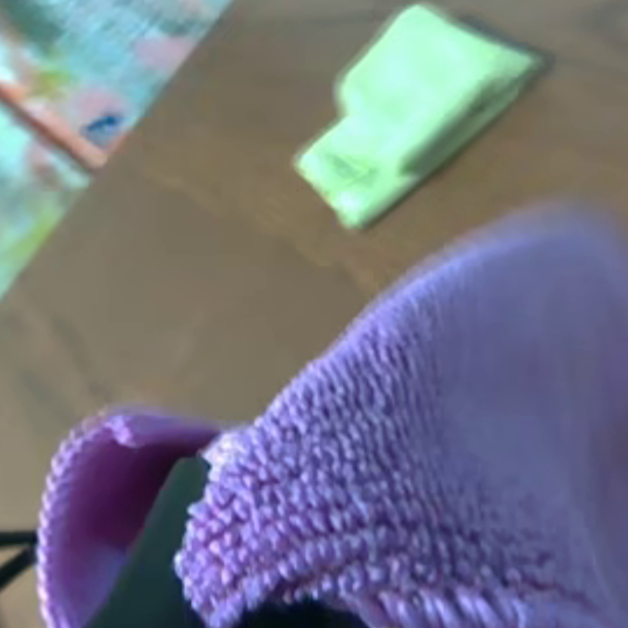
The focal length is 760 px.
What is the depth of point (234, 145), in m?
0.769
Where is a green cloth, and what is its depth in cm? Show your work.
Pixel: (435, 78)
Edge pixels: (320, 191), (479, 33)
Size in the image = sqrt((479 - 320)^2 + (191 - 33)^2) = 224 px
True size: about 16.5 cm
Depth = focal length * true size / size in the image = 760 * 16.5 / 224 = 56.0 cm
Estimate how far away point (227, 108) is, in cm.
82.3
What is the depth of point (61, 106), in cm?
118.9
